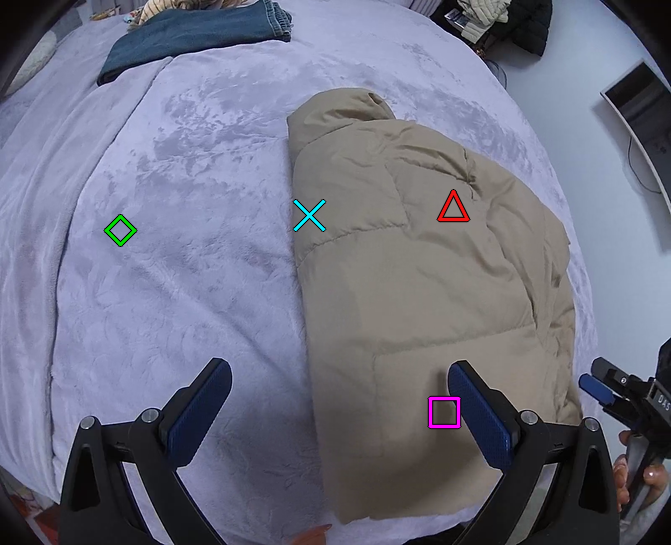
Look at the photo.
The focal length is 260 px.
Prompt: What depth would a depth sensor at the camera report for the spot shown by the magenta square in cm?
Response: 12.8

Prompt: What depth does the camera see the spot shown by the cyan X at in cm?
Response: 18.1

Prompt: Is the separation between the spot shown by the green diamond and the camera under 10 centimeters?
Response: No.

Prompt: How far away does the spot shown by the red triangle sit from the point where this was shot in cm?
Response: 16.4

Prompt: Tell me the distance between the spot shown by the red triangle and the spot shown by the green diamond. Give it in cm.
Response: 31.6

